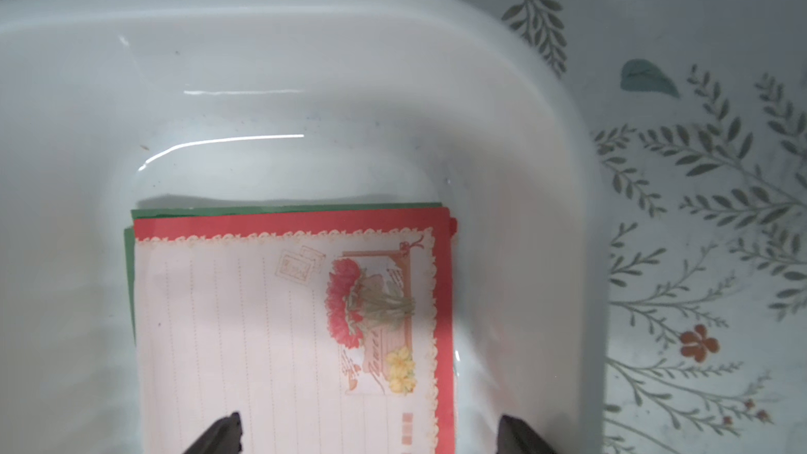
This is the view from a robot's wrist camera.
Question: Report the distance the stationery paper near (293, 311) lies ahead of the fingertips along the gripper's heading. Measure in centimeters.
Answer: 4.6

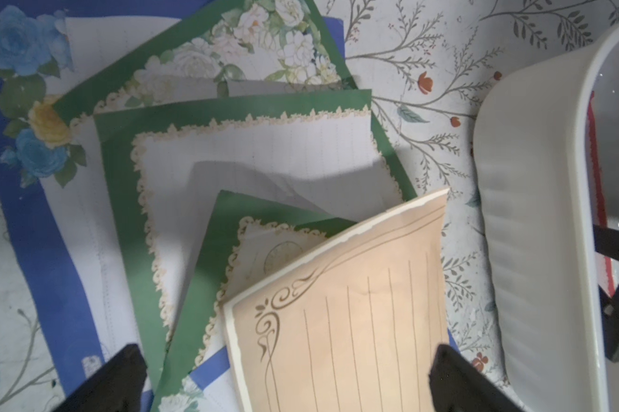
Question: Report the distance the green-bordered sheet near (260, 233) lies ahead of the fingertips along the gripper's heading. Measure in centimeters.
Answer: 4.9

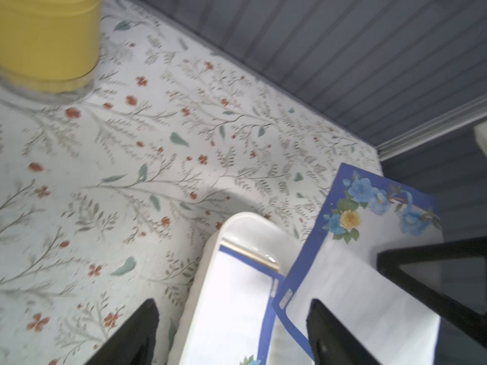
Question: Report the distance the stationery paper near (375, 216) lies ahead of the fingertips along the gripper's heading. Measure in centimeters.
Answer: 8.3

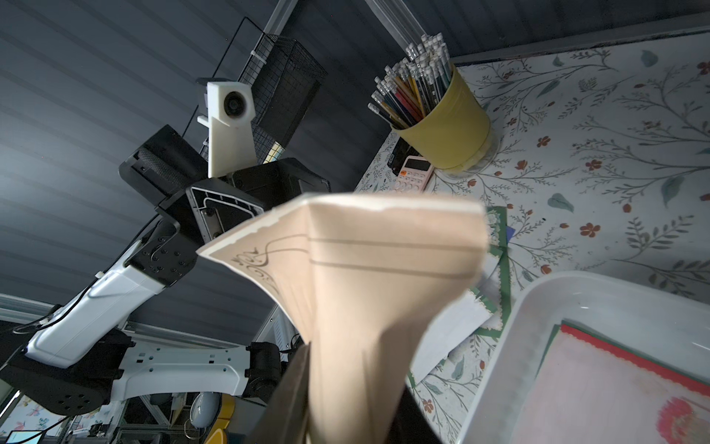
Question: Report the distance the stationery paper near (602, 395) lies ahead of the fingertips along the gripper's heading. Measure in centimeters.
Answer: 7.5

